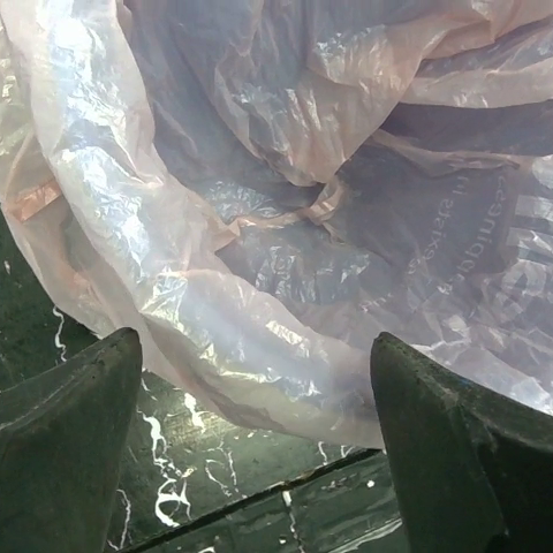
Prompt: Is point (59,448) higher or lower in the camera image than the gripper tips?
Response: Lower

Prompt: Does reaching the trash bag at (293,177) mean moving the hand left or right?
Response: Right

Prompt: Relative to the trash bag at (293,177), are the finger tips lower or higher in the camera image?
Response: Lower

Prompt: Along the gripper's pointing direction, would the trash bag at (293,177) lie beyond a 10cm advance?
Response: Yes

